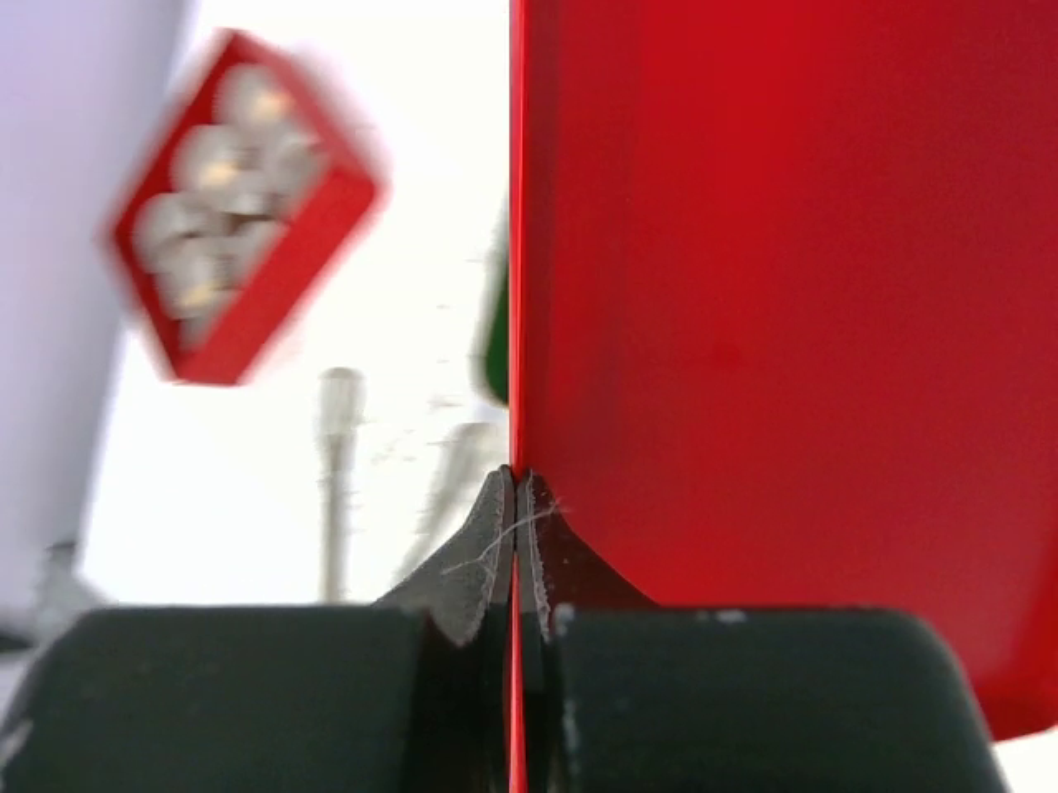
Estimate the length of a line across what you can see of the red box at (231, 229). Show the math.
True span ≈ 26.8 cm
Edge pixels: (160, 347), (315, 91)
Apparent span = √((315 − 160)² + (347 − 91)²) = 299 px
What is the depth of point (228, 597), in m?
0.615
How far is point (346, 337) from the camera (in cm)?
55.2
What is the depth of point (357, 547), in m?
0.530
